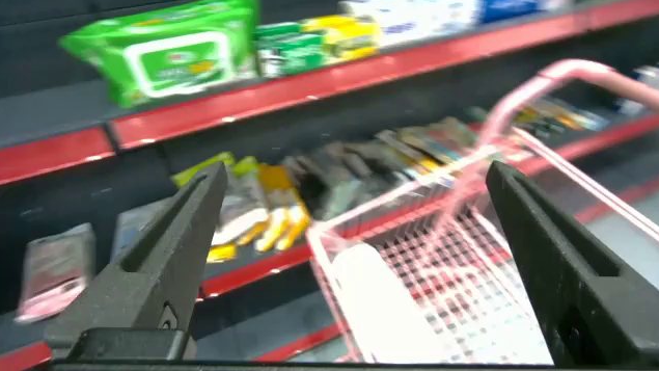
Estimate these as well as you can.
how far away is point (612, 103) from the camera in this shot
A: 1.782m
B: 1.007m
B
Pick the nearer of point (307, 60) and point (504, 71).
A: point (307, 60)
B: point (504, 71)
A
Does the gap between the lens and point (552, 102) exceed 2m?
A: Yes
B: No
B
Which object has the greater depth, point (244, 308) or point (362, 94)?
A: point (362, 94)
B: point (244, 308)
B
Please report the distance between the lens and point (419, 47).
A: 0.340m
B: 0.542m
B
What's the 3D distance point (552, 102) to point (307, 60)?
A: 1.887m
B: 0.886m
B
How far off is point (419, 47) from point (362, 94)?
A: 0.175m
B: 0.331m
B
